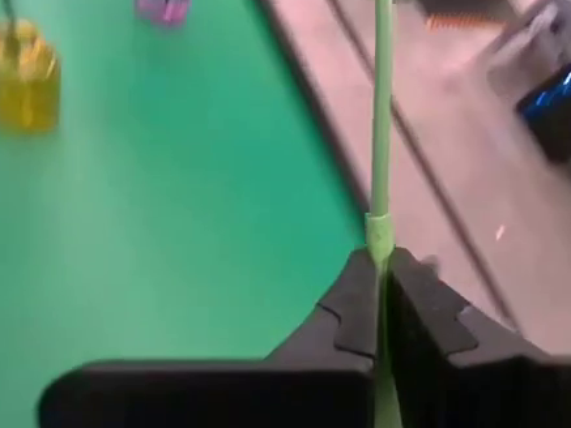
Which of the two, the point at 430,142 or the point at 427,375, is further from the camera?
the point at 430,142

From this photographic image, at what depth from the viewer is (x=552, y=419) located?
34 millimetres

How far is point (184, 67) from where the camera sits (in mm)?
546

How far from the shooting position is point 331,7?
2254 mm

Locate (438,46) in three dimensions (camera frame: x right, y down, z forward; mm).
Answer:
(952, -1045, 2516)

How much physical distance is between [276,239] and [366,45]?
6.660 feet

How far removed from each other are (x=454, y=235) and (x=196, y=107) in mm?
1597

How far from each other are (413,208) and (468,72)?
125.7cm

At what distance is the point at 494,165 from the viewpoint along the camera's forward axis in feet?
7.261

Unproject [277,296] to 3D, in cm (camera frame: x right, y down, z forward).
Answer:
(-0.7, 8.8, 45.7)

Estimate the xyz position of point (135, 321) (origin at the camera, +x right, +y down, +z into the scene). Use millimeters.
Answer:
(-131, 95, 393)

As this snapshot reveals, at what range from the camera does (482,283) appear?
5.842 ft

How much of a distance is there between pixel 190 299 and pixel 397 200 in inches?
59.11

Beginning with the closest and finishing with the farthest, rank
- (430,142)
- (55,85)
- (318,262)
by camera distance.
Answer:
(55,85) < (318,262) < (430,142)

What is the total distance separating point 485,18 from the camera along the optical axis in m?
2.969

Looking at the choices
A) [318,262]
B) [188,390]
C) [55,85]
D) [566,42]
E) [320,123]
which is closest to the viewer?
[188,390]

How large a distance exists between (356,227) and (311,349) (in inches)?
19.22

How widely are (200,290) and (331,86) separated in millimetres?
1706

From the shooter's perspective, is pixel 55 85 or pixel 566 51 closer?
pixel 55 85

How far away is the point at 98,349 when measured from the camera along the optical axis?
372mm

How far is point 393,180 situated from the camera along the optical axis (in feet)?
6.048

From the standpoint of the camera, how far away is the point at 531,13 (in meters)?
2.638

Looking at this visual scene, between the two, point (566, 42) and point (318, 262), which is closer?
point (318, 262)
